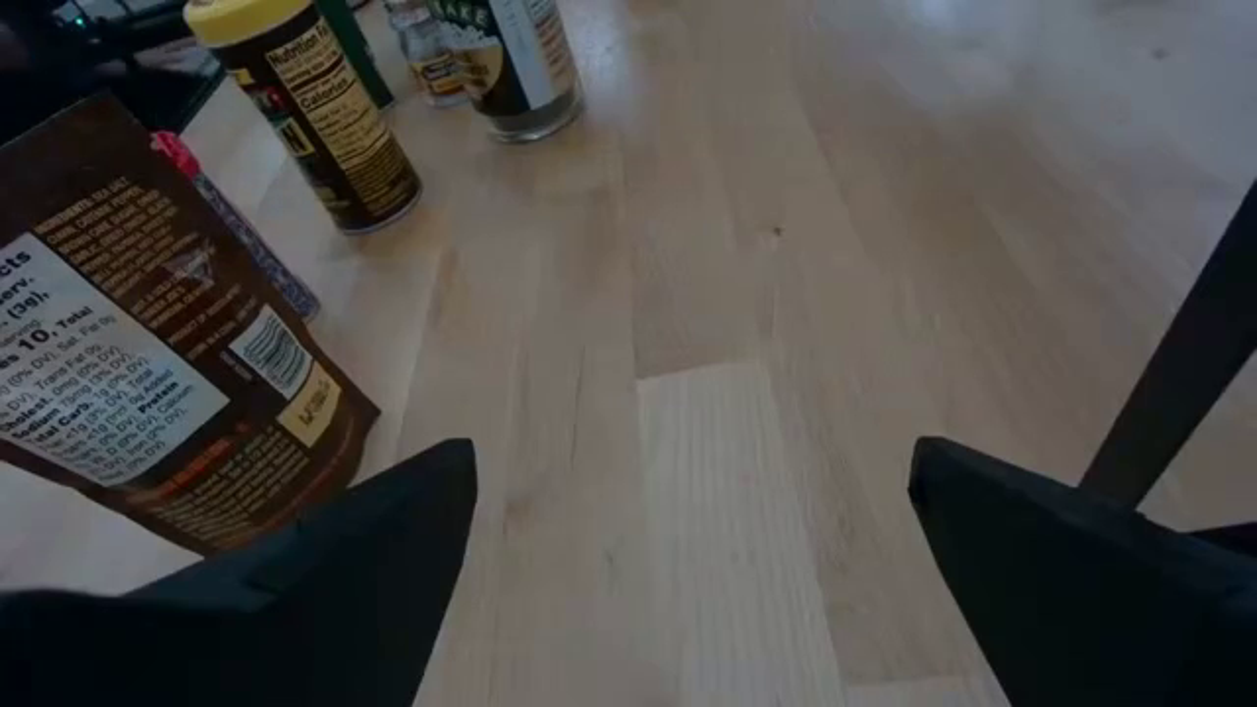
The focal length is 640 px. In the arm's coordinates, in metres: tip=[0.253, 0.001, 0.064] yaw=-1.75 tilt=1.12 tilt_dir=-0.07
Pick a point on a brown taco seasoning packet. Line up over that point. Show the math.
Brown taco seasoning packet: at (181, 409)
Where the gripper would land: (738, 618)
Gap right in the image ≈ -0.138 m
Gap up in the image ≈ 0.044 m
Image right, in the arm's axes = (cos(yaw), sin(yaw)) = (cos(-1.75), sin(-1.75)) = (-0.178, -0.984)
Image up, in the arm's axes = (-sin(yaw), cos(yaw)) = (0.984, -0.178)
Move = gap right × image right + gap up × image up = -0.138 × (-0.178, -0.984) + 0.044 × (0.984, -0.178) = (0.068, 0.128) m
New position = tip + move = (0.253, 0.001) + (0.068, 0.128) = (0.321, 0.129) m
Length of the move = √(0.068² + 0.128²) = 0.145 m
Lined up before the move (within 0.02 m)? 0.145 ≥ 0.02, so no
